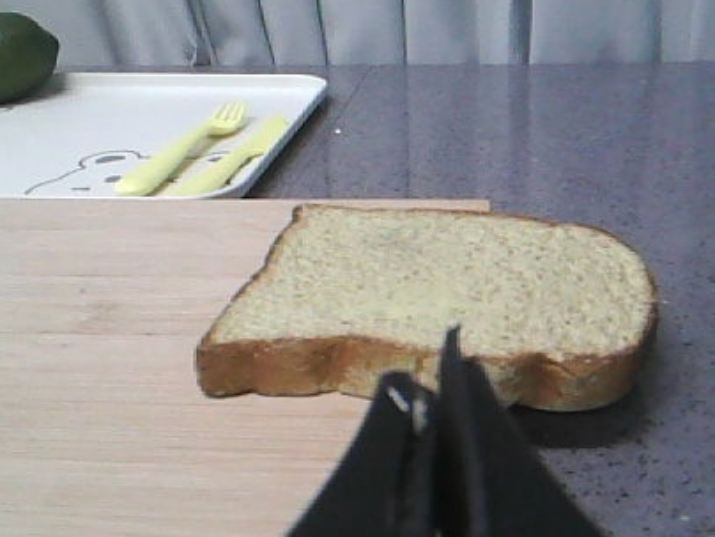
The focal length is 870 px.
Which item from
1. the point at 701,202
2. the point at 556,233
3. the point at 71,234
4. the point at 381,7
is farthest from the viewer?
the point at 381,7

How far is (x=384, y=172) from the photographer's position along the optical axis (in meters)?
0.51

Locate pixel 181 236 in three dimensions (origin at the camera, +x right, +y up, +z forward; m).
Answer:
(-0.078, 0.015, 0.394)

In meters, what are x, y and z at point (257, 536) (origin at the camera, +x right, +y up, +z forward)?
(-0.024, -0.066, 0.225)

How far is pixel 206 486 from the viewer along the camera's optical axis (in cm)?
24.4

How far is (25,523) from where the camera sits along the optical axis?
0.774 ft

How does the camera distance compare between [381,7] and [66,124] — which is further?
[381,7]

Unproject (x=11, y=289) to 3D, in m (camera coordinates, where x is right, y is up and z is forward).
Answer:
(-0.135, -0.008, 0.356)

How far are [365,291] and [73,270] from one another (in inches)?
5.43

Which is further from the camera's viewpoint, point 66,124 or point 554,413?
point 66,124

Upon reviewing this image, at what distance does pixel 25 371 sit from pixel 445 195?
0.788 feet

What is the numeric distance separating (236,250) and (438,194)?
0.14m

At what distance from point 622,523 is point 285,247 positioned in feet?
0.52

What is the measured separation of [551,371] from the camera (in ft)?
0.85

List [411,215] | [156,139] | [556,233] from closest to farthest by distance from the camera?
[556,233] < [411,215] < [156,139]

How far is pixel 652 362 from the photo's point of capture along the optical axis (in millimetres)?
308

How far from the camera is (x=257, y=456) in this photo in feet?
0.83

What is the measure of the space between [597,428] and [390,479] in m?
0.21

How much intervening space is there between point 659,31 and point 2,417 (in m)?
0.61

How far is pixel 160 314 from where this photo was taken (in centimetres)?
33.2

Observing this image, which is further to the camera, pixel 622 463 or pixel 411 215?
pixel 411 215

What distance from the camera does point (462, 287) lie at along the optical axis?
29.8cm

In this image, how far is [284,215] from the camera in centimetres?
41.2
